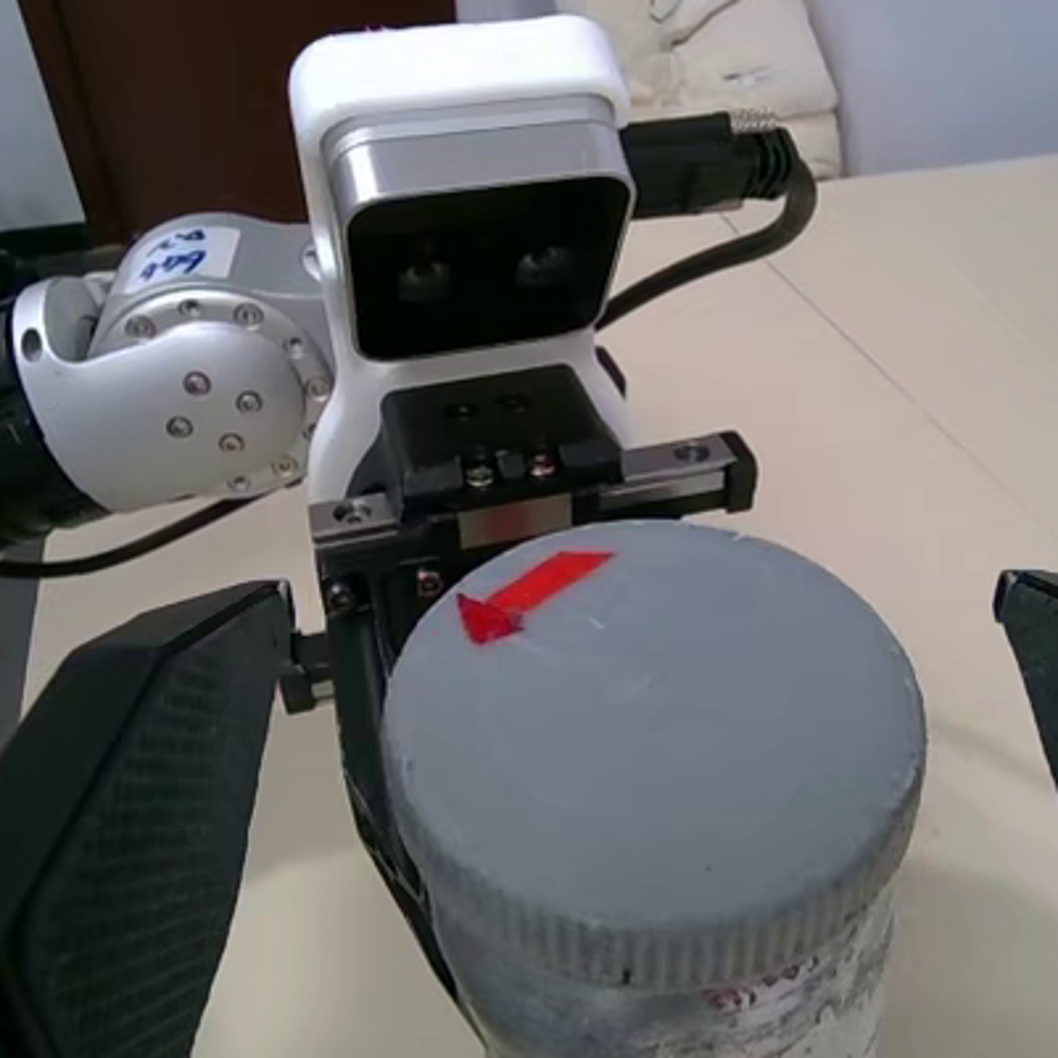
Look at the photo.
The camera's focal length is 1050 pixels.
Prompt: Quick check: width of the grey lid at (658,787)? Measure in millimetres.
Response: Around 46 mm, I'd say.

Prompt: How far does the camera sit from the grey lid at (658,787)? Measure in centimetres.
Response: Close to 8.6 cm.

